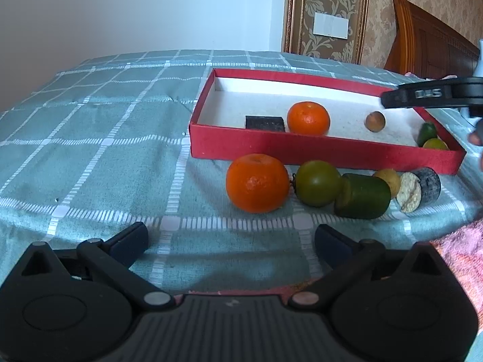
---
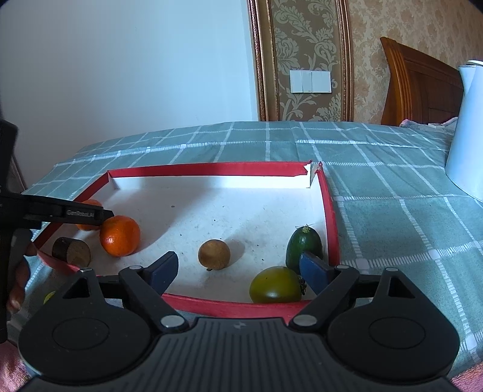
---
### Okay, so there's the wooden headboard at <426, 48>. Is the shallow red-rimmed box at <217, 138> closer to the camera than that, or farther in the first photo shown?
Closer

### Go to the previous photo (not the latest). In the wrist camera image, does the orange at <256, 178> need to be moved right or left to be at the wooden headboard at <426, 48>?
Right

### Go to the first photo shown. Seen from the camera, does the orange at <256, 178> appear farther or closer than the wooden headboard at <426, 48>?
Closer

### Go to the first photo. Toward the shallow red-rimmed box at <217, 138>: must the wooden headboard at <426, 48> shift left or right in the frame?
Left

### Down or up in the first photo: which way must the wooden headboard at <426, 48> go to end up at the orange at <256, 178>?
Down

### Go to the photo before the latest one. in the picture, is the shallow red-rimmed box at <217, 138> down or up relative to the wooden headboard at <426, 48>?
Down

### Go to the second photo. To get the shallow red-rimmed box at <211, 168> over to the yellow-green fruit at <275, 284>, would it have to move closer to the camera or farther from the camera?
Closer

